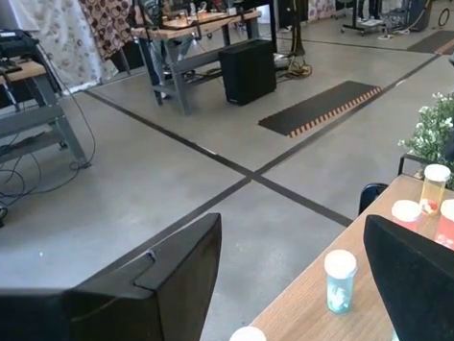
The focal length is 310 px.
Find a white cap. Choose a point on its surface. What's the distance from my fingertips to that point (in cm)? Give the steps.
Where the fingertips would meet: pixel (299, 230), depth ≈ 11.0 cm
White cap: pixel (340, 259), depth ≈ 27.6 cm
Forward = object depth − fingertip depth = 27.6 − 11.0 = 16.6 cm
Right of the fingertips ≈ 5.2 cm
Down from the fingertips ≈ 5.6 cm
Straight-line distance = √(forward² + right² + down²) = √(16.6² + 5.2² + 5.6²) = 18.3 cm
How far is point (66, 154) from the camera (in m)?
2.79
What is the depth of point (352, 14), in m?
5.60
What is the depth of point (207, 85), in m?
4.00
